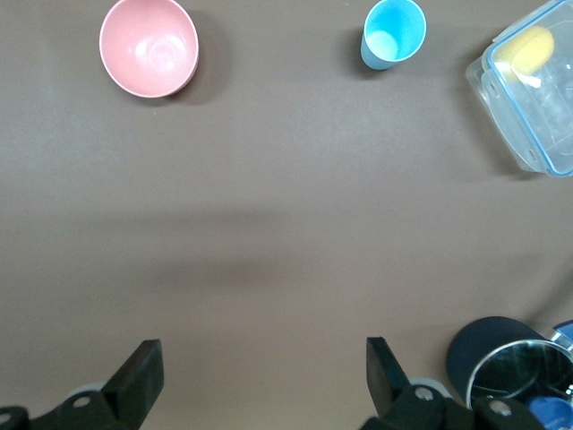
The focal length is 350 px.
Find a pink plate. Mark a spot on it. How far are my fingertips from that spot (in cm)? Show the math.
Where the fingertips would meet: at (265, 342), depth ≈ 16.4 cm
Pink plate: at (148, 36), depth ≈ 49.6 cm
Forward = object depth - fingertip depth = 49.6 - 16.4 = 33.2 cm
Right of the fingertips ≈ -19.2 cm
Down from the fingertips ≈ -32.0 cm
Straight-line distance = √(forward² + right² + down²) = √(33.2² + (-19.2)² + (-32.0)²) = 49.9 cm
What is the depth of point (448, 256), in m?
0.545
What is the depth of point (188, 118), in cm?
52.4
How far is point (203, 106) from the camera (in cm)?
52.1
